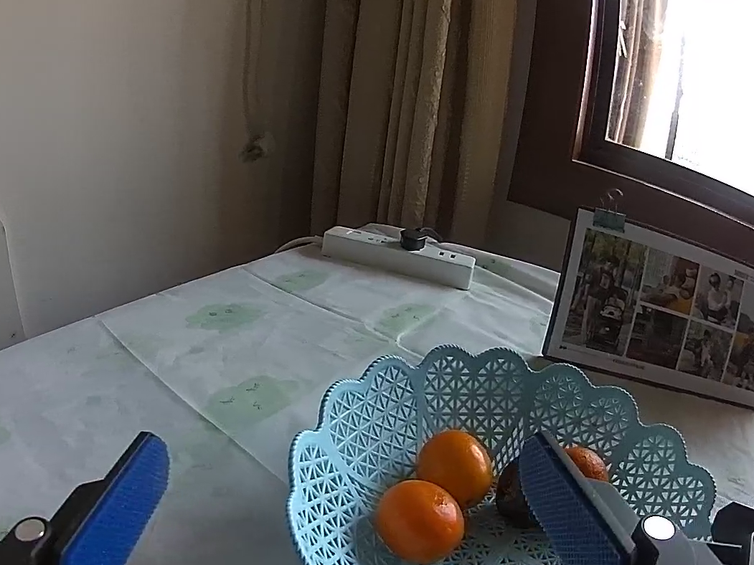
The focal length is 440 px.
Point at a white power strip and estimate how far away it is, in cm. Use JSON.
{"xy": [438, 266], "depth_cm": 50.1}
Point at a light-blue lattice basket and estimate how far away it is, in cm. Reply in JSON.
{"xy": [374, 424], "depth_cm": 22.8}
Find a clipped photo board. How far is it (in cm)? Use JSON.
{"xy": [653, 307], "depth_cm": 34.1}
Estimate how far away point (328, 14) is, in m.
0.710
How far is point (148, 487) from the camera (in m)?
0.094
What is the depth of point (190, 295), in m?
0.406
